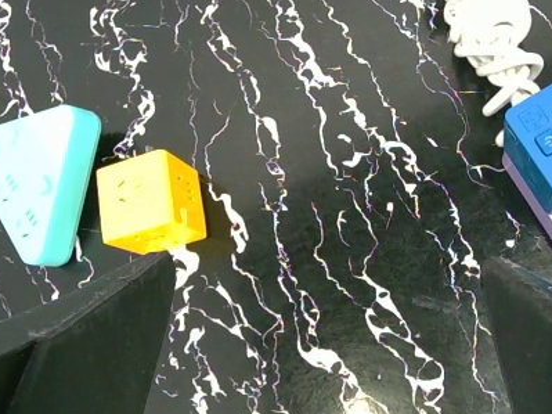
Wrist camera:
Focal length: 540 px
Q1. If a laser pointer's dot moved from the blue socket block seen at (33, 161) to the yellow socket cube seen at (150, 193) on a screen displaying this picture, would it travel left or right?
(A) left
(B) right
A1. (B) right

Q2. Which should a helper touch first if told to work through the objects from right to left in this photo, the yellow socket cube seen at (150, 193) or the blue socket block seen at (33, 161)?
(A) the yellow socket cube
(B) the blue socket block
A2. (A) the yellow socket cube

